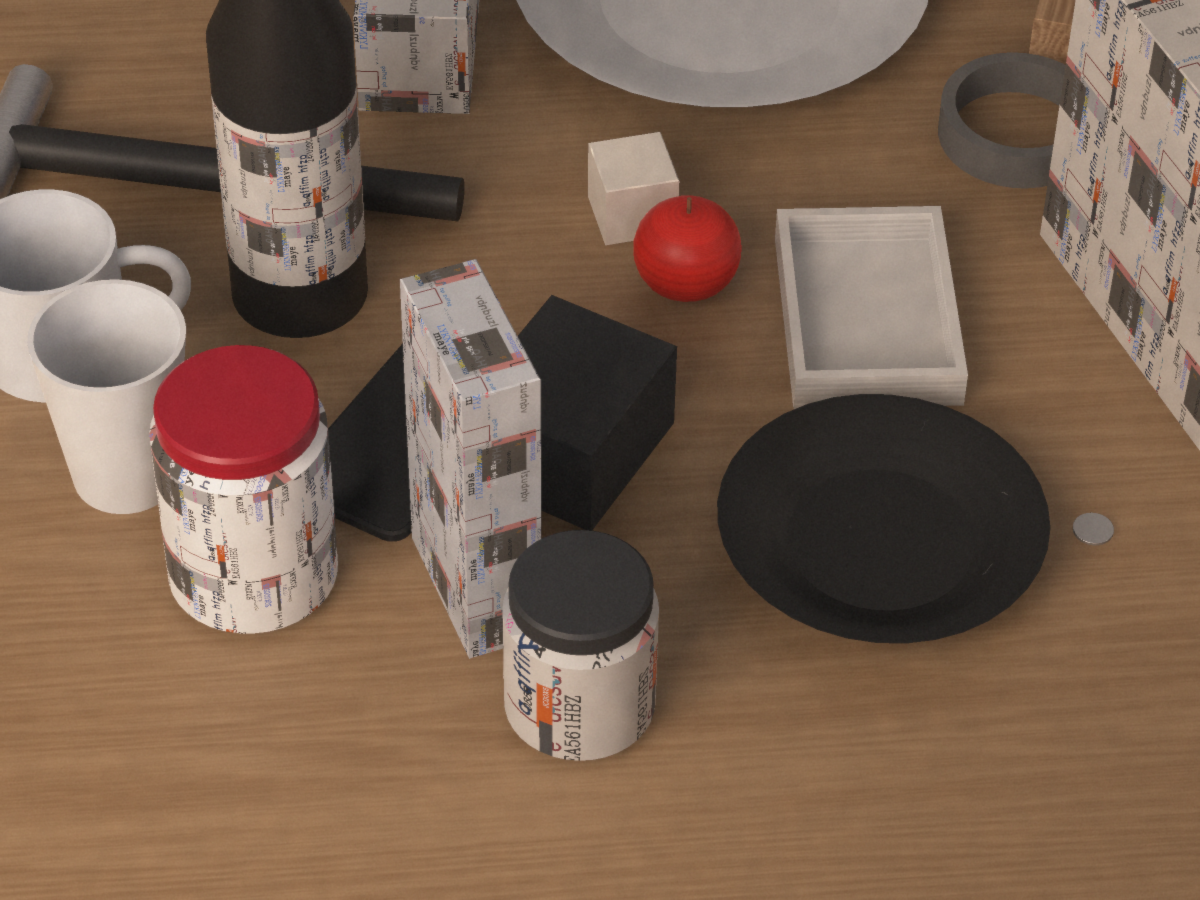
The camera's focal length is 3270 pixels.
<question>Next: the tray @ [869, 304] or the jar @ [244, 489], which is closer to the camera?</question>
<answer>The jar</answer>
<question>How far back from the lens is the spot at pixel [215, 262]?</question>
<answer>Around 6.0 ft</answer>
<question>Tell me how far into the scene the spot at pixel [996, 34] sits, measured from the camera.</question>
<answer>Around 6.5 ft</answer>
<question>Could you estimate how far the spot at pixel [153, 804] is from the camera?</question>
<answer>Around 5.2 ft</answer>
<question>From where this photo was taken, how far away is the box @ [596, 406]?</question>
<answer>Around 5.5 ft</answer>
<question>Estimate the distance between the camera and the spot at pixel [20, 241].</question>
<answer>Around 5.8 ft</answer>
